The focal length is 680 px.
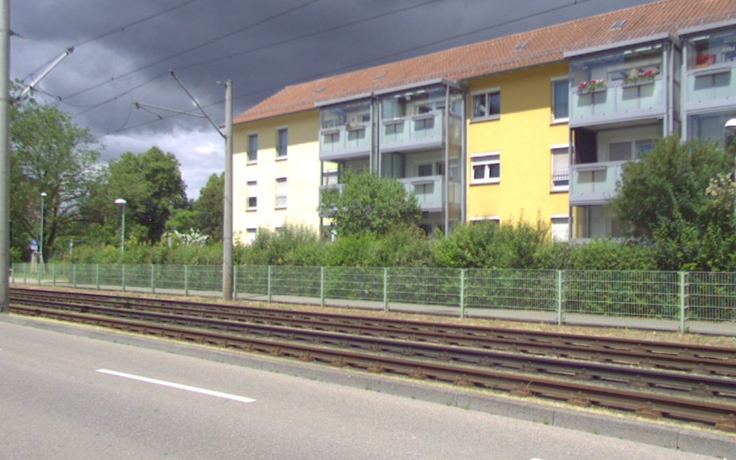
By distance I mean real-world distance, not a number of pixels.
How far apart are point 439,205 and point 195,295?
33.5ft

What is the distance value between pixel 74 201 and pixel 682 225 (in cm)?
7150

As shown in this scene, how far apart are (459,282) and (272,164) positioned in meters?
21.1

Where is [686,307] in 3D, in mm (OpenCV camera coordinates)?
(6874, 1629, 14375)

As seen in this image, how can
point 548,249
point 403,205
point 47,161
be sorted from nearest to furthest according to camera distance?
point 548,249, point 403,205, point 47,161

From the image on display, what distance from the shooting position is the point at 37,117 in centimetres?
6536

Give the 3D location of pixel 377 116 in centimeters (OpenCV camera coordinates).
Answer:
(44, -492, 3027)

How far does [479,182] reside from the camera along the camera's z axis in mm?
28576

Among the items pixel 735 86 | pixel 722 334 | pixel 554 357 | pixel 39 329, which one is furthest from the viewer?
pixel 735 86

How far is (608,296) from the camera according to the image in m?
15.5

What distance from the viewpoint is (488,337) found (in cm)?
1297

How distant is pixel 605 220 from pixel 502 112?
6.16m

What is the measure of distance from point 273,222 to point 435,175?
35.9 feet

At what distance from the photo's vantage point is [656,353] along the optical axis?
9533mm

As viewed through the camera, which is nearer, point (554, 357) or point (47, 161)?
point (554, 357)

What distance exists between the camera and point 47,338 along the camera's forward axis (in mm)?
11951

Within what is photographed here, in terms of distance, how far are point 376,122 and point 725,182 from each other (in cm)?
1818

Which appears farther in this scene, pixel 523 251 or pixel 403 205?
pixel 403 205

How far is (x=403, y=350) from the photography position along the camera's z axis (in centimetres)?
1086

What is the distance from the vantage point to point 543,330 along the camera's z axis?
13.6 metres

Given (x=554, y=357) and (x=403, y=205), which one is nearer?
(x=554, y=357)

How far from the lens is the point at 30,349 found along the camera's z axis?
1029 cm

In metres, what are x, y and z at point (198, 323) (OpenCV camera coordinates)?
(-3.86, 2.09, 15.52)
